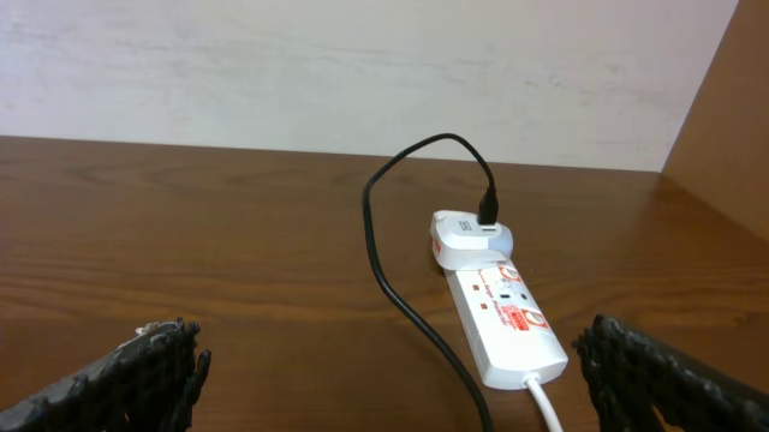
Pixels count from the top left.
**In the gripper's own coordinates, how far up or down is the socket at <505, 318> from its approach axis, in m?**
down: 0.127

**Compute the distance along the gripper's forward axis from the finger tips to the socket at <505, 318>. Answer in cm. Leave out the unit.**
16.8

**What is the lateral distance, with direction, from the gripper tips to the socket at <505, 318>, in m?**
right: 0.095

